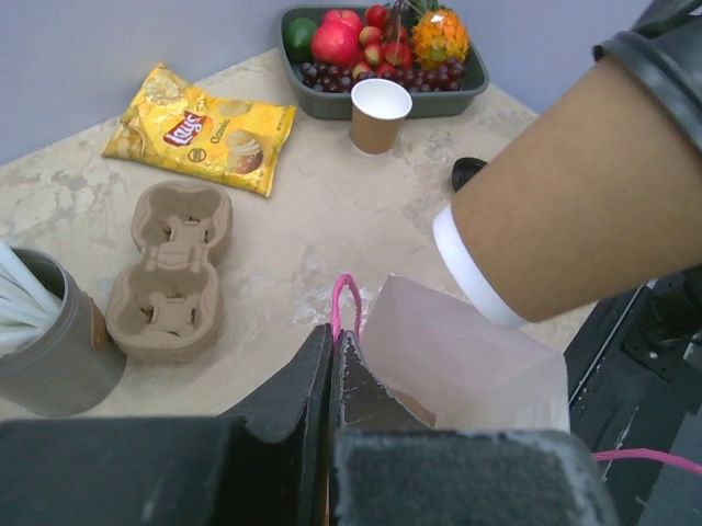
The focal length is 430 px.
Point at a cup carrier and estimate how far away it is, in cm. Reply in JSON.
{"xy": [170, 267], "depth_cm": 45.3}
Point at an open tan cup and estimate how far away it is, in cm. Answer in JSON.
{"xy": [378, 114], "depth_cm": 61.2}
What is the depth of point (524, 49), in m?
0.810
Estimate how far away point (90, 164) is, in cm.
59.0
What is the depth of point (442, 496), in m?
0.030
